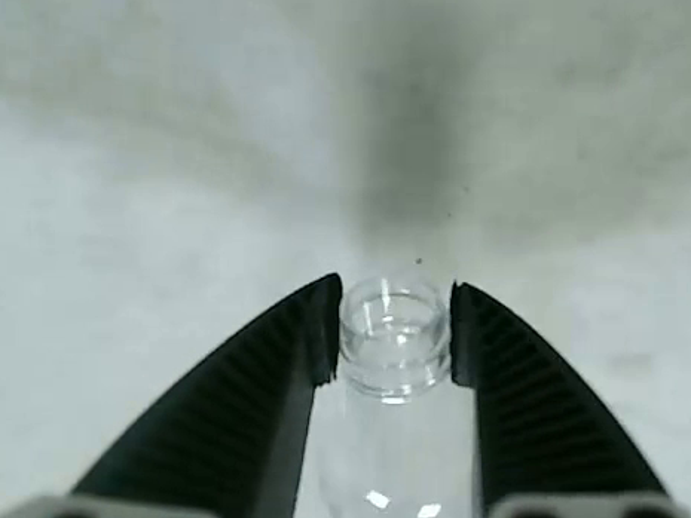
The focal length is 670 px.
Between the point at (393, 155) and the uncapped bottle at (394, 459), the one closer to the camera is the point at (393, 155).
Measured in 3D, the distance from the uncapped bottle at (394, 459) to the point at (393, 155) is 9.7 cm.
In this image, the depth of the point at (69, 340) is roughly 15.2 cm.
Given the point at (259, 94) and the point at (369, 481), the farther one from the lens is the point at (369, 481).
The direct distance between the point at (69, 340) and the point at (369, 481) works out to 9.3 cm.
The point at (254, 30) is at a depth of 11.3 cm.
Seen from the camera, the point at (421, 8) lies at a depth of 11.3 cm.
